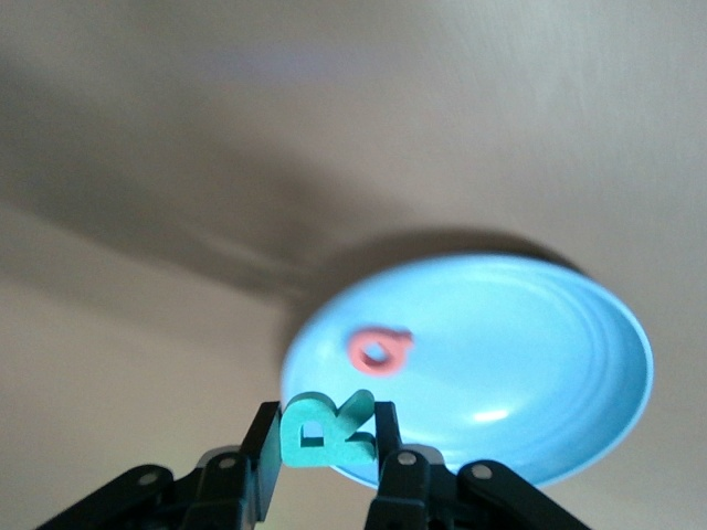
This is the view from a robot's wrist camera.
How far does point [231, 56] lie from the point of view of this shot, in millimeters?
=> Around 166 millimeters
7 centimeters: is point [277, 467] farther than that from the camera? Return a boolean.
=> True
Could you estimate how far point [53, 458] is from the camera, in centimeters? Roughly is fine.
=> Around 33 centimeters
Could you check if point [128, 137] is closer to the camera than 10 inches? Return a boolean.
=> True
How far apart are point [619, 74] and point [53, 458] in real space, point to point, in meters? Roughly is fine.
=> Around 0.44 meters
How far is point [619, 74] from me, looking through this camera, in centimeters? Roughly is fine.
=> Around 16 centimeters
